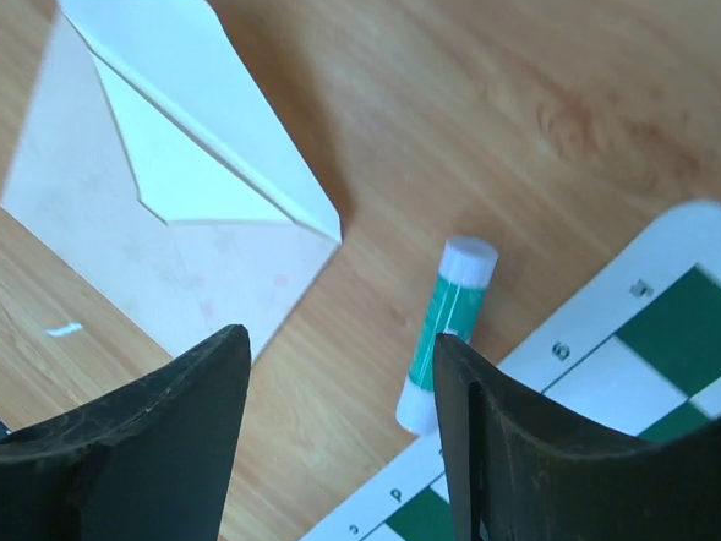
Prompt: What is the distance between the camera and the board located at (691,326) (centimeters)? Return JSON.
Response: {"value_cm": 18.5}

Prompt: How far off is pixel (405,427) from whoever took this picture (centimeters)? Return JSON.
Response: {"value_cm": 21.8}

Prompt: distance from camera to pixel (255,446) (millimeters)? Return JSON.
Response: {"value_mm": 277}

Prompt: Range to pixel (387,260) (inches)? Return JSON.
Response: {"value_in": 8.5}

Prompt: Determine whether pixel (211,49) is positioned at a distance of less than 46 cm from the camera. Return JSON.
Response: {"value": true}

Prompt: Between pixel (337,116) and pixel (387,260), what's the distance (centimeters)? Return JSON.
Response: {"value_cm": 6.0}

